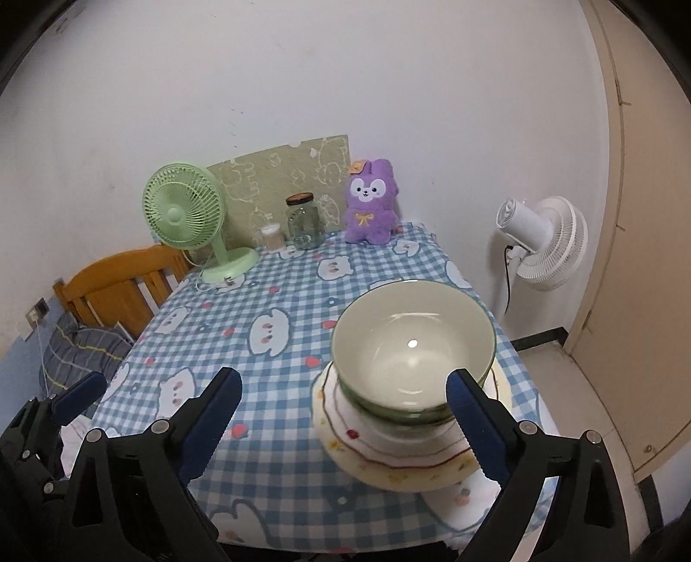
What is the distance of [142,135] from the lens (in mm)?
522

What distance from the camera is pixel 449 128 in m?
0.590

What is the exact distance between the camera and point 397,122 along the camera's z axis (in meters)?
0.585

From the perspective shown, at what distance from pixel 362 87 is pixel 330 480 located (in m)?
0.789

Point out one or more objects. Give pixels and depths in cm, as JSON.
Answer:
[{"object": "table", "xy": [276, 346], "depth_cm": 40.4}, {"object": "bowls", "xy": [414, 352], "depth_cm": 24.4}, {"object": "plates", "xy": [401, 453], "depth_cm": 19.4}]

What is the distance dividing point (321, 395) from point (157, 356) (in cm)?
36.8

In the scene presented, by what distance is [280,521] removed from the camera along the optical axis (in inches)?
7.29

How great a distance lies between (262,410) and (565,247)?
734 mm

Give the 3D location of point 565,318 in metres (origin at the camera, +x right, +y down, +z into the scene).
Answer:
(1.149, 0.111, 1.015)

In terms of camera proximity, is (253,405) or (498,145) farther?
(498,145)

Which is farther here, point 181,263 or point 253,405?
point 181,263

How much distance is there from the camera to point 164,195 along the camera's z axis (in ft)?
1.463

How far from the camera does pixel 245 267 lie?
0.651 meters

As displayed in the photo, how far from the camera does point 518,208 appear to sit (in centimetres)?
55.1

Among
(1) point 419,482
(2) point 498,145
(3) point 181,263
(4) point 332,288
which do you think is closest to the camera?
(1) point 419,482

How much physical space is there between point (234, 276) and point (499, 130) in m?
0.864

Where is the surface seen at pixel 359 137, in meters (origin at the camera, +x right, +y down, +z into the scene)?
(0.044, -0.422, 0.612)

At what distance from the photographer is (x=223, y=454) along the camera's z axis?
25.4cm
